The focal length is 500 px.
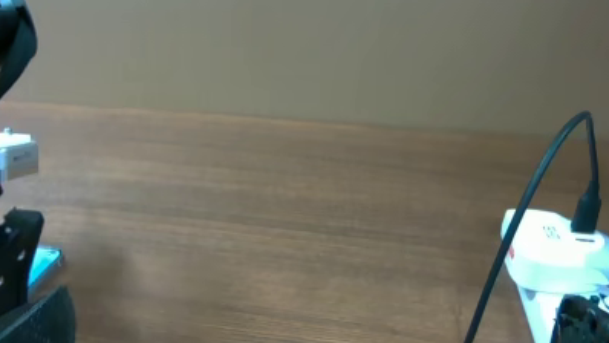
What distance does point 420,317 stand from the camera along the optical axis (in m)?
0.351

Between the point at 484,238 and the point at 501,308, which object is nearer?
the point at 501,308

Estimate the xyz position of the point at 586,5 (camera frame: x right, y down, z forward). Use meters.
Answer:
(0.320, -0.187, 0.539)

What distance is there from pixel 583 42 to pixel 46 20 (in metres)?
0.661

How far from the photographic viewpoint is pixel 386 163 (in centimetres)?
55.0

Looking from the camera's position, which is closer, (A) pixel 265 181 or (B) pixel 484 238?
(B) pixel 484 238

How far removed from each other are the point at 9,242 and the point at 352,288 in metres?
0.227

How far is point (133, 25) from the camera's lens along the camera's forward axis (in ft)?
2.022

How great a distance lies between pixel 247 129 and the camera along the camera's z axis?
0.618 meters

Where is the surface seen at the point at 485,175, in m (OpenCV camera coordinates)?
(0.195, 0.004, 0.531)

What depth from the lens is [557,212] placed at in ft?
1.546

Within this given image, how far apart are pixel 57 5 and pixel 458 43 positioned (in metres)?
0.499

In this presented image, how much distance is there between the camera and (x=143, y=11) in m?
0.606

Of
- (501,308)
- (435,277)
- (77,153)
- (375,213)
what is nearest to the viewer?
(501,308)

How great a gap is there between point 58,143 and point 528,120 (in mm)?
567

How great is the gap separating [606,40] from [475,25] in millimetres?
153

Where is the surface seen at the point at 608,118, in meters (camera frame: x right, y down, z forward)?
(0.377, -0.065, 0.602)

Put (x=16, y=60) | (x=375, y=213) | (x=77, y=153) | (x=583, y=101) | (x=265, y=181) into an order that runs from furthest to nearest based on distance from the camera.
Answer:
(x=583, y=101) > (x=77, y=153) > (x=265, y=181) > (x=375, y=213) > (x=16, y=60)

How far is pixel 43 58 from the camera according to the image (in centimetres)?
65.4

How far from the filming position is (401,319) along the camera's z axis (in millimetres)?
351

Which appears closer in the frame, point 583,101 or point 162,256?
point 162,256

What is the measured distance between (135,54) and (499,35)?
1.485 feet

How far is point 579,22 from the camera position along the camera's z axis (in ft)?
1.803
